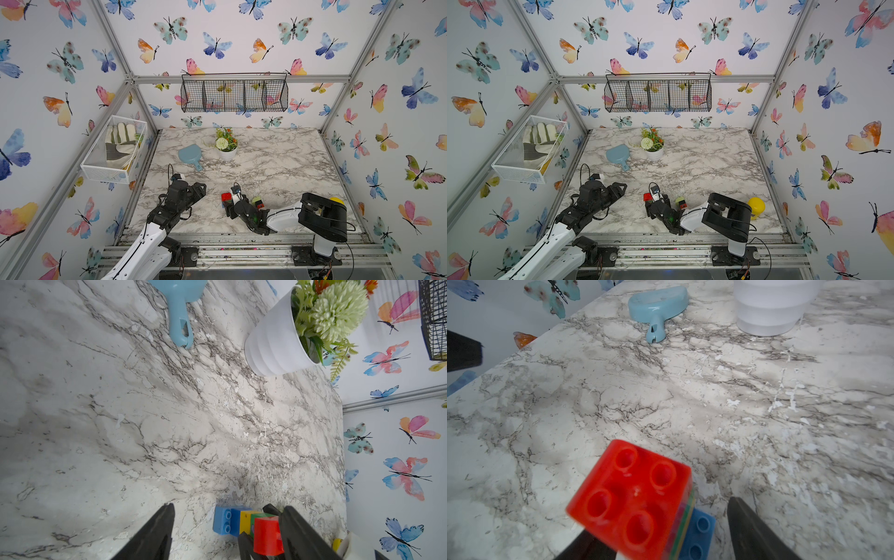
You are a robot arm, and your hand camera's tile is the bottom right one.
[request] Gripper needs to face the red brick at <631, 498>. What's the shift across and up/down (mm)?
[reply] 17 mm left, 32 mm up
